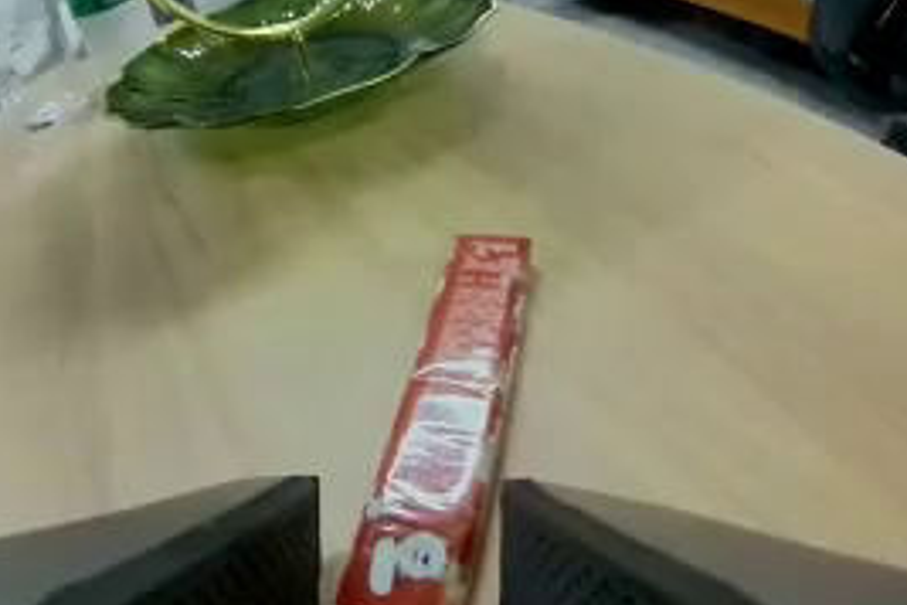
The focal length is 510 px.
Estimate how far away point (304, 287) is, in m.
0.18
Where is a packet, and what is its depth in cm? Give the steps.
Position in the image: (439, 433)
Edge pixels: (394, 419), (505, 451)
Size in pixels = sqrt((505 - 394)**2 + (451 - 419)**2) = 116 px
Real size ~ 2.9 cm
Depth = focal length * real size / size in pixels = 510 * 2.9 / 116 = 12.8 cm
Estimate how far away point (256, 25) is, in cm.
36.7
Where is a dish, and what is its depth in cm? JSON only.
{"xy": [297, 59], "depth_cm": 33.6}
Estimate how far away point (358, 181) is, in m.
0.23
